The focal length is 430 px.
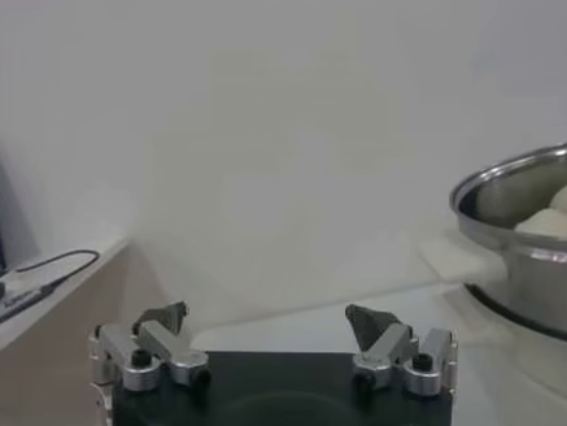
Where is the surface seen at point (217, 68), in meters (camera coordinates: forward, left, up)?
(0.661, 0.105, 0.227)

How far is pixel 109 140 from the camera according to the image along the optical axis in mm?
702

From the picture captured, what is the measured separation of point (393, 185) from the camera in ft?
2.214

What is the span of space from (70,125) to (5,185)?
17.5 centimetres

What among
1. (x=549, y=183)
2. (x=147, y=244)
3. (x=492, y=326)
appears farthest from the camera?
(x=147, y=244)

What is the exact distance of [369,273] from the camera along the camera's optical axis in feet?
2.328

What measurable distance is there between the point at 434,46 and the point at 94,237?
634mm

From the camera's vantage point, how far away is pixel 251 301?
74.1 cm

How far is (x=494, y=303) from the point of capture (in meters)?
0.349

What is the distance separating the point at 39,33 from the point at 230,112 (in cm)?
35.0

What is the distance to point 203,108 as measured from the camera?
676mm

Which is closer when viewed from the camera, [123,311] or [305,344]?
[305,344]

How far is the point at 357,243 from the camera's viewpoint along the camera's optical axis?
0.701 metres

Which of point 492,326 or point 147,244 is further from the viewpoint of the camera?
point 147,244

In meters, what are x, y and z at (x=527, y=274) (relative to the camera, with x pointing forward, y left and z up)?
(0.307, -0.168, -0.042)

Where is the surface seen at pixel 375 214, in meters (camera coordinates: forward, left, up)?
(0.688, -0.144, -0.003)

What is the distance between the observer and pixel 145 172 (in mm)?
708

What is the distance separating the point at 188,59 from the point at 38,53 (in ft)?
0.867

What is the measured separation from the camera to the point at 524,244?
30.0cm

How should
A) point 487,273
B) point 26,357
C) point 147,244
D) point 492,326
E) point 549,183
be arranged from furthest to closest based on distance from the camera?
point 26,357
point 147,244
point 549,183
point 492,326
point 487,273

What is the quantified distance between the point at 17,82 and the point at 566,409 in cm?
84.5

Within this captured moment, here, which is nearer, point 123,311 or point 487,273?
point 487,273

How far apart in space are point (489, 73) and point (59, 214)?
0.736m
